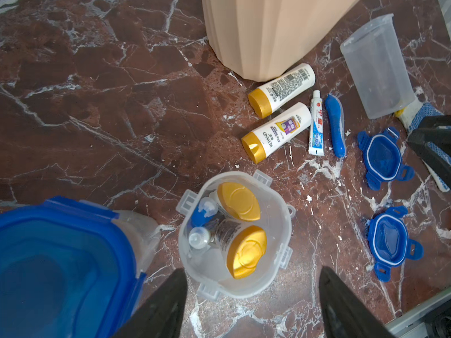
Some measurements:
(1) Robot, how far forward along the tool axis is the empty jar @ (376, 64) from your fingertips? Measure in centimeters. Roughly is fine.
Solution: 30
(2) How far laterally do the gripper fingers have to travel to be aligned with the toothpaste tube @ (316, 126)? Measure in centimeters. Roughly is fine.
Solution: right: 11
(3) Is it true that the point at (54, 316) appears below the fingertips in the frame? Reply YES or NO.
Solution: YES
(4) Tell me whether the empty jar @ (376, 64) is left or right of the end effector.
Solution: right
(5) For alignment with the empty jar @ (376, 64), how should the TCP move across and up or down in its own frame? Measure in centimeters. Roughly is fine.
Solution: right: 21, up: 9
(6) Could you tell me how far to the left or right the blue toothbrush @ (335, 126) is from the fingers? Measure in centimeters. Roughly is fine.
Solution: right: 15
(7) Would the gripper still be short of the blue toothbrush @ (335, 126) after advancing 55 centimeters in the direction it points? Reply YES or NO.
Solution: NO
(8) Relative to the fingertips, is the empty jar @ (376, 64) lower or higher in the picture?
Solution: higher
